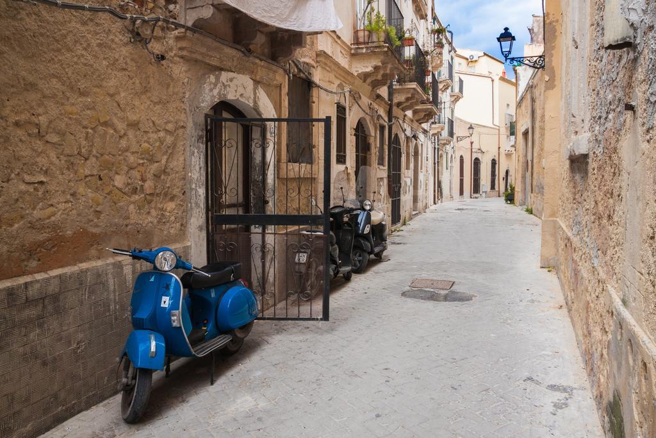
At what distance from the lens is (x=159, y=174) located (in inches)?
169

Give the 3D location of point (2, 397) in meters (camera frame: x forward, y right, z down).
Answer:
(2.87, -1.90, 1.04)

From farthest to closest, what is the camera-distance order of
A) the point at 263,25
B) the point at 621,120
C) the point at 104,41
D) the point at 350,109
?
1. the point at 350,109
2. the point at 263,25
3. the point at 104,41
4. the point at 621,120

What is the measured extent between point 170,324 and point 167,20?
2.58 m

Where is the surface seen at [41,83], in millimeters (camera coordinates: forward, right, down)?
(3205, -1862, -880)

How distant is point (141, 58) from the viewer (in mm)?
4047

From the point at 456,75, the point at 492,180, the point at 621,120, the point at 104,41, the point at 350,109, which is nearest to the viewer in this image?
the point at 621,120

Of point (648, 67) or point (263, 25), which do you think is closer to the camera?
point (648, 67)

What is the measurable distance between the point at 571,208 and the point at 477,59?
135 feet

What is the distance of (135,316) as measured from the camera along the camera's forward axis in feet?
11.4

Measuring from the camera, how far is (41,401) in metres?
3.13

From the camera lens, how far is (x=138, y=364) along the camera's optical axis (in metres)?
3.22

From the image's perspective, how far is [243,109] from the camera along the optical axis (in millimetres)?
5910

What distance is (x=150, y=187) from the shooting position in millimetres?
4195

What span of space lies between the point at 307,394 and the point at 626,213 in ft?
8.24

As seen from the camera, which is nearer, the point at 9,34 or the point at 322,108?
the point at 9,34

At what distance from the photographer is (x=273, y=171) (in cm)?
625

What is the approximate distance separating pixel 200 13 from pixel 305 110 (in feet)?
10.7

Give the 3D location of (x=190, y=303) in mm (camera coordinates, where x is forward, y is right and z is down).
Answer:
(4141, -1156, 706)

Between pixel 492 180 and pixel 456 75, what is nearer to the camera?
pixel 456 75

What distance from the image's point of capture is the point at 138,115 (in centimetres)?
403

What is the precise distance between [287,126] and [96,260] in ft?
12.4

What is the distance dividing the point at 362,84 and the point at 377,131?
2.04m
